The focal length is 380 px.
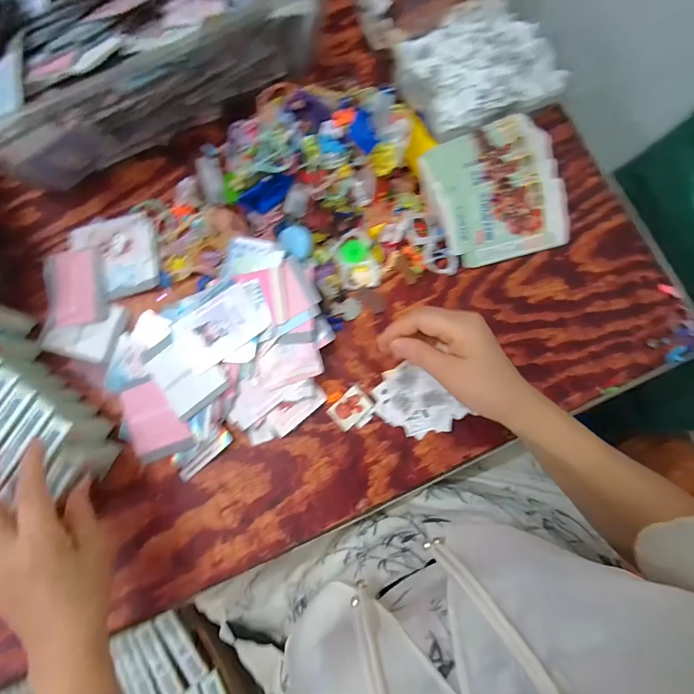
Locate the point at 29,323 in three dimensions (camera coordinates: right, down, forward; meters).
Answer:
(-0.354, -0.027, 0.410)

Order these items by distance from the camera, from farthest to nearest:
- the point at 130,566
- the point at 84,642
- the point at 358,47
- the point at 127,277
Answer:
the point at 358,47, the point at 127,277, the point at 130,566, the point at 84,642

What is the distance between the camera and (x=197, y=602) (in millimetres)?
477

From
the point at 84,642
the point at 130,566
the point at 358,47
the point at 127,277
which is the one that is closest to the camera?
the point at 84,642

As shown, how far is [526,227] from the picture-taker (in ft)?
1.427

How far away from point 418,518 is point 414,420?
0.095 meters

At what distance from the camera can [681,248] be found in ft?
1.950

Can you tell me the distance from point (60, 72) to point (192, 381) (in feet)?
1.086

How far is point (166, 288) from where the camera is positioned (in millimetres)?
425

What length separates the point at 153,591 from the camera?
14.52 inches

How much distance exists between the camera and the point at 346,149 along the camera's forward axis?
406 mm

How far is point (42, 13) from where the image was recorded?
1.296ft

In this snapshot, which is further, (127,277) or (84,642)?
(127,277)

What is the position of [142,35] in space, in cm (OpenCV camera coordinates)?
(-21.7, -33.1, 38.8)

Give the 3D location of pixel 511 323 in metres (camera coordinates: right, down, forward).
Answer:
(0.182, -0.027, 0.425)

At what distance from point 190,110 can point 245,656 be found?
0.651 meters

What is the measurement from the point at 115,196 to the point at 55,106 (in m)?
0.111

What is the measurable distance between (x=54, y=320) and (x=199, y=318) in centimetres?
17.2

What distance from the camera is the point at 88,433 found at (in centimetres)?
38.2

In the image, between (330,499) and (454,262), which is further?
(454,262)

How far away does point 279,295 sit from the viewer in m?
0.400

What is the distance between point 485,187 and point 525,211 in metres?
0.056
